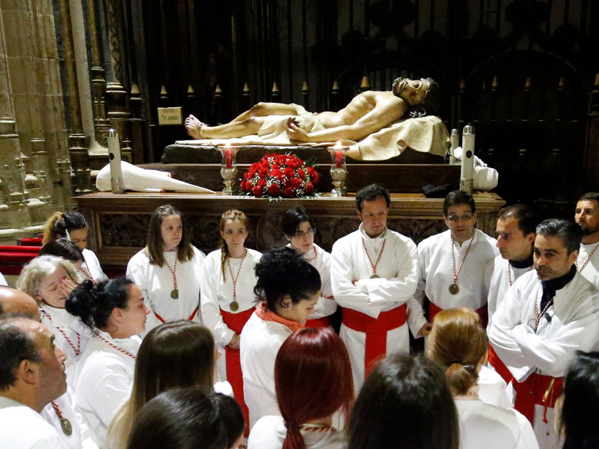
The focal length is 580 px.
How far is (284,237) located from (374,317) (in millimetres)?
1302

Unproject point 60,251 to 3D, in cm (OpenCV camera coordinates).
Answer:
(-161, 19, 405)

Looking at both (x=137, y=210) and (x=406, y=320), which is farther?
(x=137, y=210)

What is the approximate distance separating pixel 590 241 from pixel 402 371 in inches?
125

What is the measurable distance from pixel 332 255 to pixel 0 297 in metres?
2.46

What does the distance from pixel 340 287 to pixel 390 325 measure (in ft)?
1.61

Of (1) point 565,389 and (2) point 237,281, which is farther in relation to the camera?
(2) point 237,281

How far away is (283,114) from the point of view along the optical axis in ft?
22.2

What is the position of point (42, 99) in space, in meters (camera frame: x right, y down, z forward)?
(-3.29, -1.59, 7.86)

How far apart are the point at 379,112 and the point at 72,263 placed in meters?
3.65

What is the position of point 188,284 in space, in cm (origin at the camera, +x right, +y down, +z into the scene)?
(-85, 47, 454)

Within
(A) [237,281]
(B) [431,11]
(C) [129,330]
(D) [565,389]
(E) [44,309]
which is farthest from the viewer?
(B) [431,11]

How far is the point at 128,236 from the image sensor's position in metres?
5.73

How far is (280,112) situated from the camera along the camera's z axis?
686 cm

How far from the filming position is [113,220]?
5.71m

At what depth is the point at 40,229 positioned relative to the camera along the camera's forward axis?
7583 mm

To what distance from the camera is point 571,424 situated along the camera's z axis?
141 centimetres

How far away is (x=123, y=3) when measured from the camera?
10782mm

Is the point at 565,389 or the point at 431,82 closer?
the point at 565,389

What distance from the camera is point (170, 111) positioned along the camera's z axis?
7.26 metres

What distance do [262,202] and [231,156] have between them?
0.88 meters

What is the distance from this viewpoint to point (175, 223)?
4.46m

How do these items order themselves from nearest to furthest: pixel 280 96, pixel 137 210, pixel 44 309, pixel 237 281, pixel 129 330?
pixel 129 330 → pixel 44 309 → pixel 237 281 → pixel 137 210 → pixel 280 96
